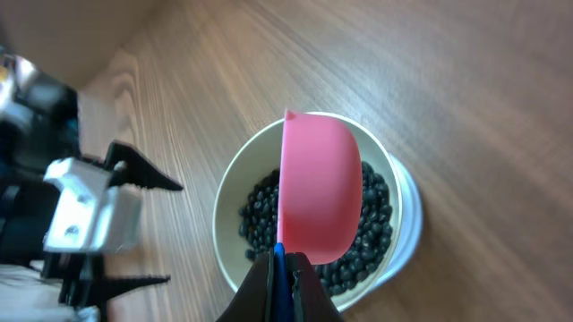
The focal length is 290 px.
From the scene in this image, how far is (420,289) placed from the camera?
0.26 meters

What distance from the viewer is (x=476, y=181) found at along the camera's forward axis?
265 mm

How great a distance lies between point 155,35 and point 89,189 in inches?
25.45

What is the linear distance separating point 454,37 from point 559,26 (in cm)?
8.6

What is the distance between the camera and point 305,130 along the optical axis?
4.62 inches

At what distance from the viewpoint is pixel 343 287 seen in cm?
23.3

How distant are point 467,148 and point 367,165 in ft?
0.34

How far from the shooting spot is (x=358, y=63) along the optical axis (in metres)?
0.38

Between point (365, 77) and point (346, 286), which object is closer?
point (346, 286)

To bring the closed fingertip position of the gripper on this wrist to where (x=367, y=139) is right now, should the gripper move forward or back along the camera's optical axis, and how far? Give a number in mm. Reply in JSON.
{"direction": "forward", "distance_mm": 138}

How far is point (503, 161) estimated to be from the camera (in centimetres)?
25.9

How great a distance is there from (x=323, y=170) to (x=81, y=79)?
0.96m

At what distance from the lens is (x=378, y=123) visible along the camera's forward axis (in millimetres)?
333

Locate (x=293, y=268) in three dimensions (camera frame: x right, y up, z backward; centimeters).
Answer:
(0.3, -3.0, -8.0)

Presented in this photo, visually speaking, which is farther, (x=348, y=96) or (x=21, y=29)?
(x=21, y=29)

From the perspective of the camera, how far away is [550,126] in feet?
0.82

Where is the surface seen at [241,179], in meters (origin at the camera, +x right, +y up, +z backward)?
(-0.042, -0.019, -0.290)

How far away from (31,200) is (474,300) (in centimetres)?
35.8

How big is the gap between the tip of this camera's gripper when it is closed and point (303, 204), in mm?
24

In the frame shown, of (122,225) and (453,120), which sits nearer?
(122,225)

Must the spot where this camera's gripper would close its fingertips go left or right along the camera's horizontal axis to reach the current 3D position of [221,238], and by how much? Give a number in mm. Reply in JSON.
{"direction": "left", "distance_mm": 57}

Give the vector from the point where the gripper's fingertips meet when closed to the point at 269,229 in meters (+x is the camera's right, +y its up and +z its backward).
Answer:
(-0.013, -0.033, -0.190)

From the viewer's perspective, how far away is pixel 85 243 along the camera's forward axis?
0.18 metres

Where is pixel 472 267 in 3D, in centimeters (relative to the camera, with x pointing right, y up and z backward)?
(16.1, -9.2, -24.5)

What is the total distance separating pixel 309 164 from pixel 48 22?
0.89 meters

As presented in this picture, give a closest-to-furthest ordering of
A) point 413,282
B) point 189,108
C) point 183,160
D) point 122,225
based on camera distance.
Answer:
point 122,225
point 413,282
point 183,160
point 189,108

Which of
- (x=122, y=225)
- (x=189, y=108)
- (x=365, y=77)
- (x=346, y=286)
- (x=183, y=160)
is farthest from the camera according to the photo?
(x=189, y=108)
